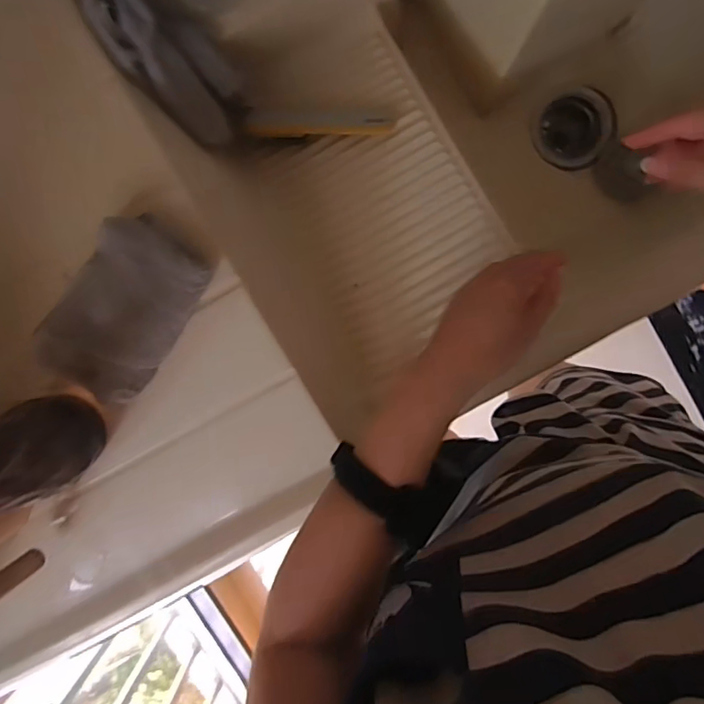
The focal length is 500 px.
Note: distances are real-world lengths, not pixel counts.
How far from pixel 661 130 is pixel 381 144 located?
0.294 metres

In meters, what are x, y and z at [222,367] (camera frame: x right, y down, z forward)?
(-0.120, 0.012, 0.471)

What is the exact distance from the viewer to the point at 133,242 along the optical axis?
430 millimetres

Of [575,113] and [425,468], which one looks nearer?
[425,468]

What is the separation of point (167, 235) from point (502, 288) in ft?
0.946

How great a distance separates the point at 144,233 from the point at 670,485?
1.416 ft

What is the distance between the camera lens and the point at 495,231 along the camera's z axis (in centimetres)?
50.8

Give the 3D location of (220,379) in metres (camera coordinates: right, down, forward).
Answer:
(-0.123, 0.024, 0.474)

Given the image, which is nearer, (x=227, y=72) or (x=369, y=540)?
(x=369, y=540)

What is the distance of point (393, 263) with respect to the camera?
0.532 m

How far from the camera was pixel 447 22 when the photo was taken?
594 mm

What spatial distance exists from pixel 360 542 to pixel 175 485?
23.2cm

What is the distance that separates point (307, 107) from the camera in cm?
52.0

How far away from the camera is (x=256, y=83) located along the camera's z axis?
0.498 m

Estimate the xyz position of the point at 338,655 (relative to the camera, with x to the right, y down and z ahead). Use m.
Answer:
(-0.008, 0.192, 0.337)

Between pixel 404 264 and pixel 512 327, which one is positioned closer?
pixel 512 327

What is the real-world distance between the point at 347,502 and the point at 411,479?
5.1cm

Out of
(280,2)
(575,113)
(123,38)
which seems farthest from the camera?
(575,113)

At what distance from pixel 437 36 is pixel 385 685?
0.690 metres

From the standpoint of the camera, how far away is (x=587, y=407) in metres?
0.607

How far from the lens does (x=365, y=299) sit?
0.532m

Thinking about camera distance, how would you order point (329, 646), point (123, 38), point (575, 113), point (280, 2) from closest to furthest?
point (329, 646)
point (123, 38)
point (280, 2)
point (575, 113)

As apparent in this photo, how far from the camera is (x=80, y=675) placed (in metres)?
1.135
